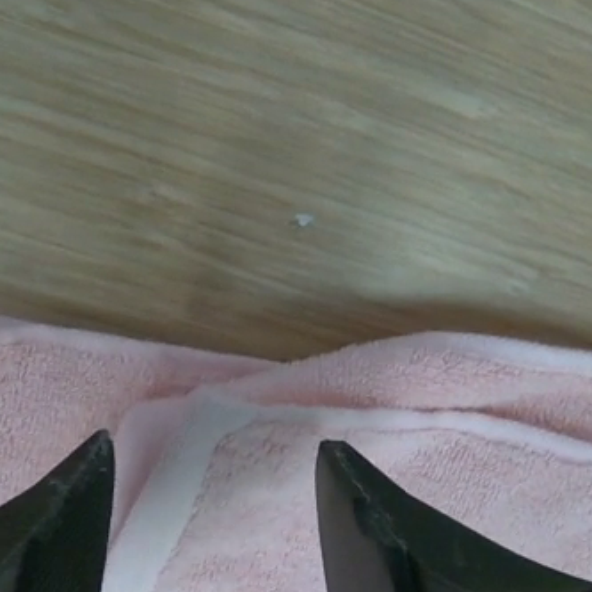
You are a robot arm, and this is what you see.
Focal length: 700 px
[request] What forward distance along the gripper's pointing direction separates the fingertips from the towel @ 587,461?
[reply] Around 2.3 cm
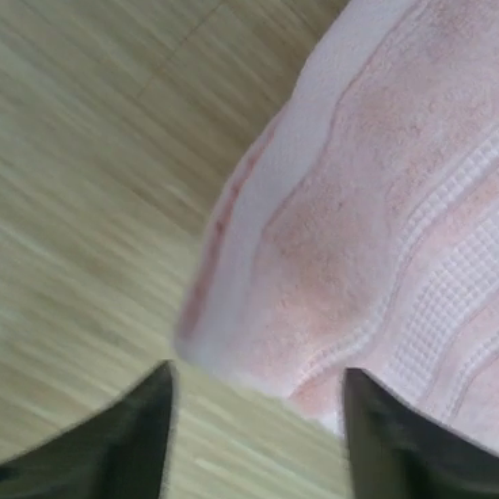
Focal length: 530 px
[request] What forward distance along the gripper's pointing direction separates the fingertips from the towel @ 465,217?
[reply] Around 6.5 cm
